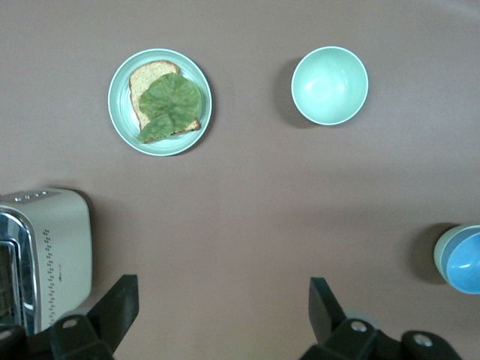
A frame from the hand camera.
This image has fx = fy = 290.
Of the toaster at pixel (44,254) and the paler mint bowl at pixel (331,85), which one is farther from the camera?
paler mint bowl
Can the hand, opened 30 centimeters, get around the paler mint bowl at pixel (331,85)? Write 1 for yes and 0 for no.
1
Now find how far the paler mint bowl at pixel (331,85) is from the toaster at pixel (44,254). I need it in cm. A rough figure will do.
58
